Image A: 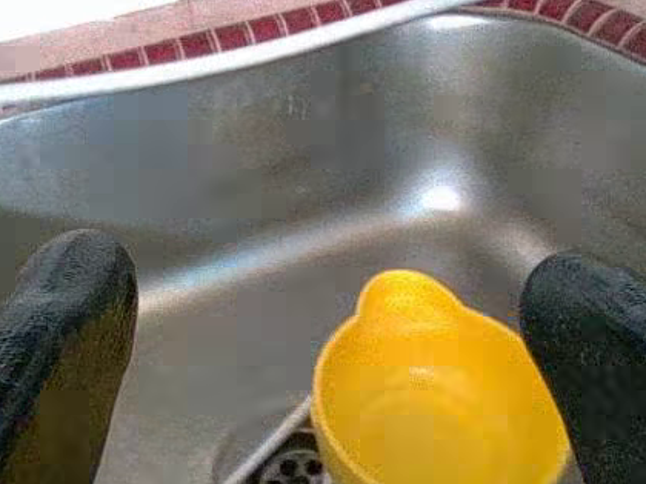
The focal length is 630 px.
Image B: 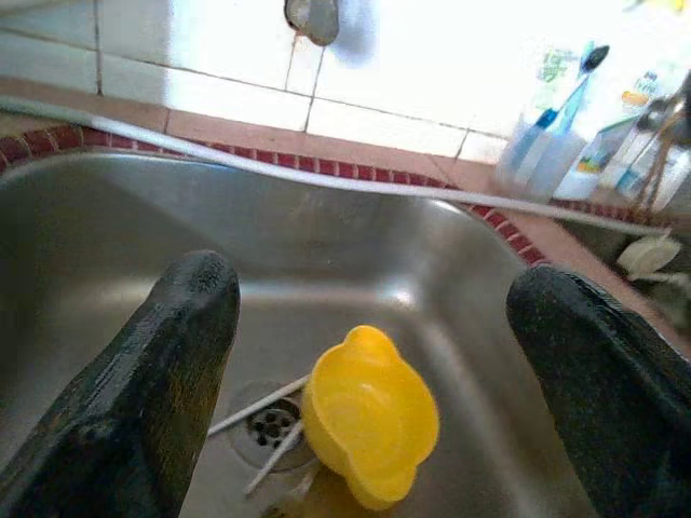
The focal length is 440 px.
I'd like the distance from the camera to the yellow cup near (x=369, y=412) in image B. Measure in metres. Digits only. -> 0.330
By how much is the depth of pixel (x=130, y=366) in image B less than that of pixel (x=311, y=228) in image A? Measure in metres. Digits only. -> 0.325
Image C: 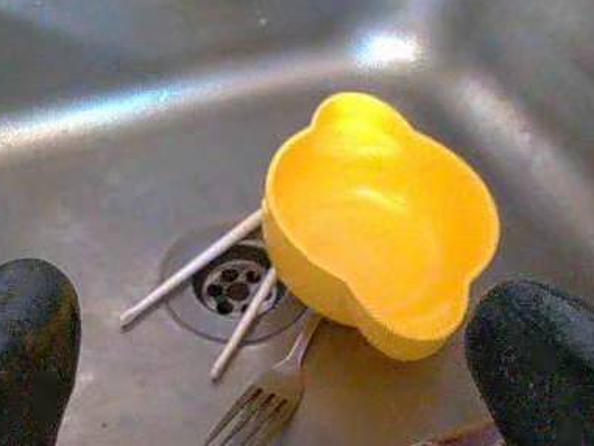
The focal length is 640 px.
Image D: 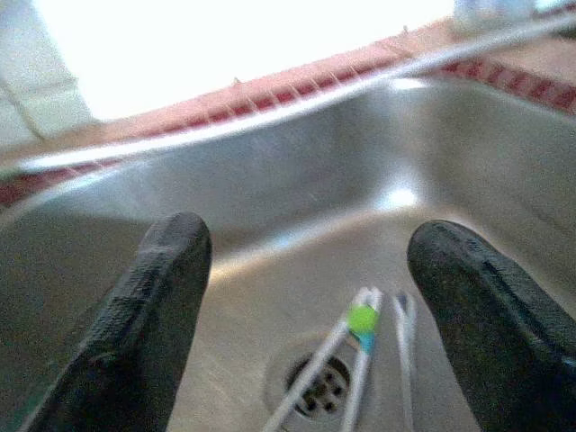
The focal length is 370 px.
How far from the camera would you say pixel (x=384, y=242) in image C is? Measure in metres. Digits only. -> 0.286
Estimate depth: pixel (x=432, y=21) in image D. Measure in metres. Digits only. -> 0.377
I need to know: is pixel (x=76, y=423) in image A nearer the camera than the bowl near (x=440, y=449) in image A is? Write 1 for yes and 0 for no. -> 1
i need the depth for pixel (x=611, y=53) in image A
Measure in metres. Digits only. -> 0.292
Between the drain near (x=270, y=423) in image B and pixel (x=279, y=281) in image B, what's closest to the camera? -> drain near (x=270, y=423) in image B
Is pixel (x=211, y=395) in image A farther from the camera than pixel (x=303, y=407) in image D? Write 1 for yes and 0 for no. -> 1
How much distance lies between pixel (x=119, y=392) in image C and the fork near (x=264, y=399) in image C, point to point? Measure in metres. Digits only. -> 0.067
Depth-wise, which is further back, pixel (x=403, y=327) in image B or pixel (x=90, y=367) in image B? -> pixel (x=403, y=327) in image B
